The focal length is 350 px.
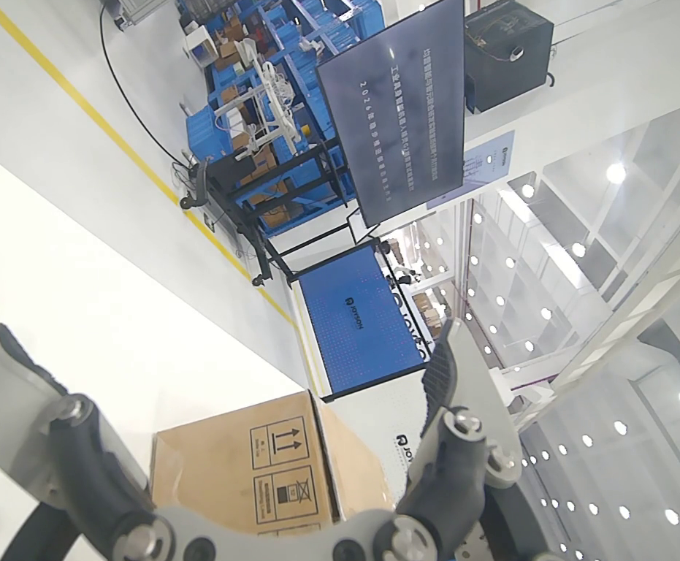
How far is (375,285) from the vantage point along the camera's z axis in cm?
375.8

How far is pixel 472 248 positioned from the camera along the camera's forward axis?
6197 millimetres

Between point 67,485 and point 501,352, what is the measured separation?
7.30 meters

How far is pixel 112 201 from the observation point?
142.3cm

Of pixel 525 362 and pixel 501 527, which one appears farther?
pixel 525 362

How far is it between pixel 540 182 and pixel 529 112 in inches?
78.86

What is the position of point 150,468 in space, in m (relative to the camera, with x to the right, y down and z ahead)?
(-0.161, 0.163, 0.266)

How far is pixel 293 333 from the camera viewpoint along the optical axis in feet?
11.28

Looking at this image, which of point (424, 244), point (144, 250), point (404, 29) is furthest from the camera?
point (424, 244)

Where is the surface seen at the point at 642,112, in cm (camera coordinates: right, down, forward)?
(282.2, -156.5, 365.6)

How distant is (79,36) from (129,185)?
3.027ft

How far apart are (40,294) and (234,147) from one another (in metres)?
2.94

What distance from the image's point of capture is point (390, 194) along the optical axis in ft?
9.19

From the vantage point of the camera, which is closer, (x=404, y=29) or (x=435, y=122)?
(x=404, y=29)

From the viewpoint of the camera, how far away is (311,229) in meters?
3.68

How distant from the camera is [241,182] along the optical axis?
8.760 ft

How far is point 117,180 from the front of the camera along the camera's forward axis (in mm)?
1545

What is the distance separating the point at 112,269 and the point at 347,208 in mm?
3254

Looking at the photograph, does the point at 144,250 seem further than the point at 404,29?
No

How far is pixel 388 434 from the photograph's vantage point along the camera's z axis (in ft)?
9.79

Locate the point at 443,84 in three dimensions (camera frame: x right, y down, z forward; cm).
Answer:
(59.9, -114.4, 222.9)

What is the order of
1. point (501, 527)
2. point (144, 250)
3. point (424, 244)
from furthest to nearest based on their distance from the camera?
point (424, 244) > point (144, 250) > point (501, 527)

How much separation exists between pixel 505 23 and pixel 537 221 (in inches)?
117.34
